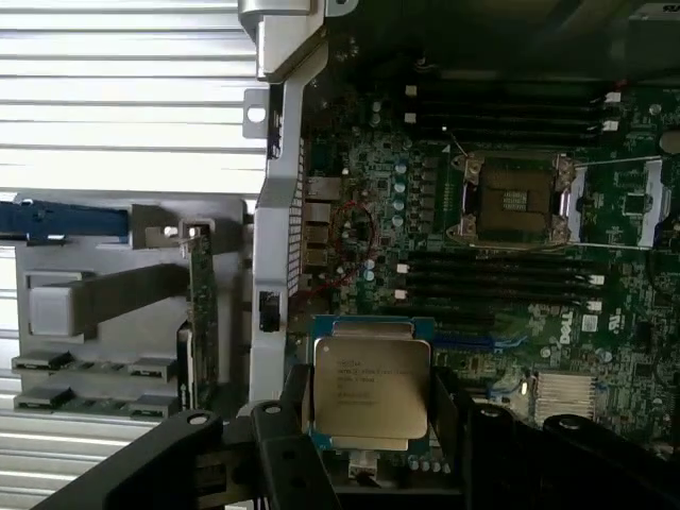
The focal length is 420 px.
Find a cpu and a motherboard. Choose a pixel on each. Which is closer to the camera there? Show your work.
Cpu: at (369, 387), depth ~ 13.7 cm
Motherboard: at (638, 308), depth ~ 33.5 cm
Depths: 13.7 < 33.5
Answer: cpu
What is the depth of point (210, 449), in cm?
9.3
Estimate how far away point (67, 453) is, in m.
0.393
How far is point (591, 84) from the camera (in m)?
0.319
